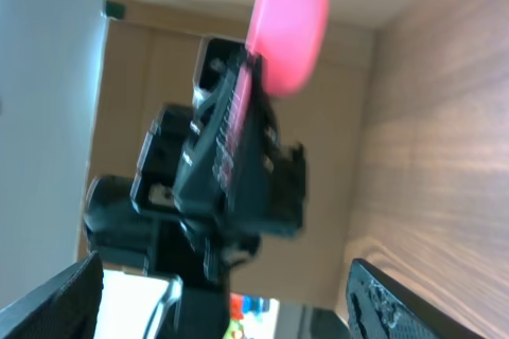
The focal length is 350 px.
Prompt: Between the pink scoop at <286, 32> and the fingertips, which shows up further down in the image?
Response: The fingertips are further down in the image.

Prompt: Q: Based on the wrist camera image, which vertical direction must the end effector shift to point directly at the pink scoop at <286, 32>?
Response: Per the wrist feed, pointing the jaws at the pink scoop at <286, 32> needs a move up.

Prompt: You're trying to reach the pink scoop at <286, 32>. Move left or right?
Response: For alignment with the pink scoop at <286, 32>, the direction of travel is right.

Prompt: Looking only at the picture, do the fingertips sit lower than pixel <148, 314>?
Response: No.

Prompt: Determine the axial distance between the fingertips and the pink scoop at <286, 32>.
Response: In the pointing direction, the distance still to close between the jaws and the pink scoop at <286, 32> is 9.6 centimeters.

